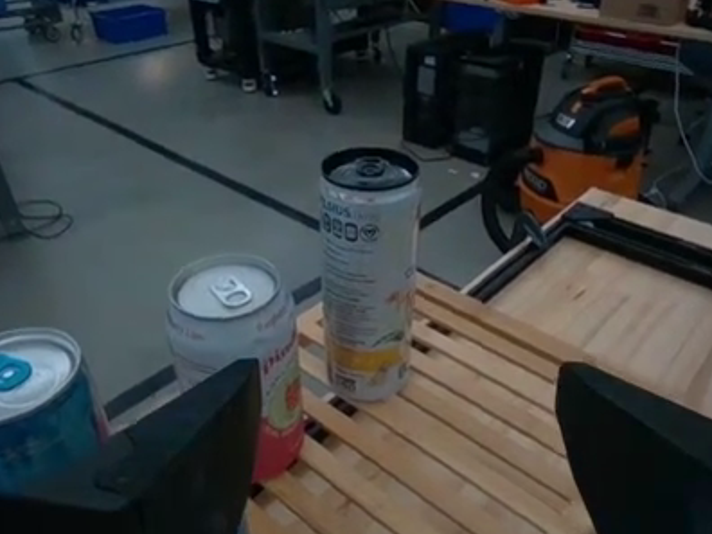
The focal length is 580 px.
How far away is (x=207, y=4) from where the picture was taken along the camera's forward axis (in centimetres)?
409.6

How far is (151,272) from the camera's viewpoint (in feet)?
7.683

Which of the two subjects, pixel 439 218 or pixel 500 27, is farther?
pixel 500 27

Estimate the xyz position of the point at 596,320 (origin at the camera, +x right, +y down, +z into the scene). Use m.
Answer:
(0.301, 0.068, 0.718)

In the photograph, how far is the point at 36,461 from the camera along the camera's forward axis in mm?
212

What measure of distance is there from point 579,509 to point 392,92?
404.3 cm

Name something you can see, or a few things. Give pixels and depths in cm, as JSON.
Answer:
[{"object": "blue-topped can", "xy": [13, 396], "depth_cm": 20.9}]

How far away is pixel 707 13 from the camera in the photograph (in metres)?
2.406

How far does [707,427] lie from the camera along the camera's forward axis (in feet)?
0.248

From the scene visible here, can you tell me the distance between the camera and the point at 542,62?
2995 millimetres

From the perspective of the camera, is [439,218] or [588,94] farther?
[439,218]

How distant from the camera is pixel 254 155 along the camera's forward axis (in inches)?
128.40

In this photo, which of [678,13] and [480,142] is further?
[480,142]

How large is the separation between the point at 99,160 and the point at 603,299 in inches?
120.54

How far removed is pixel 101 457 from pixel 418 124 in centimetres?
340.2

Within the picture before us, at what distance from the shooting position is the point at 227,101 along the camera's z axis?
401.7cm

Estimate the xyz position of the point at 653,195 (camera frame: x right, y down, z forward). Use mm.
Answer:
(1387, -334, 2683)

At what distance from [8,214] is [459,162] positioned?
218.0 cm
